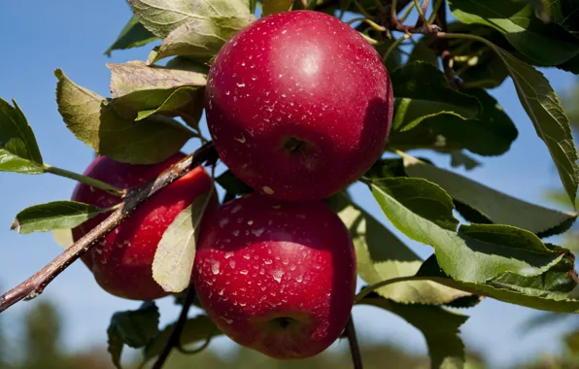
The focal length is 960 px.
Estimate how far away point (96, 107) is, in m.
0.419
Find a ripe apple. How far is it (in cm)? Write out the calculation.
Pixel: (298, 106)
Edges: (273, 15), (323, 197)
Size in pixels = √((323 − 273)² + (197 − 15)²) = 189 px
Real size ≈ 7.6 cm
Depth = focal length × real size ÷ size in pixels = 960 × 7.6 ÷ 189 = 38.6 cm
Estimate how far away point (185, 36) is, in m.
0.407
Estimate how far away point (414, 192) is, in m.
0.408
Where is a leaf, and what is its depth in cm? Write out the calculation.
Pixel: (464, 242)
Edges: (371, 189), (540, 273)
Size in pixels = √((540 − 371)² + (273 − 189)²) = 189 px
Real size ≈ 7.7 cm
Depth = focal length × real size ÷ size in pixels = 960 × 7.7 ÷ 189 = 39.1 cm
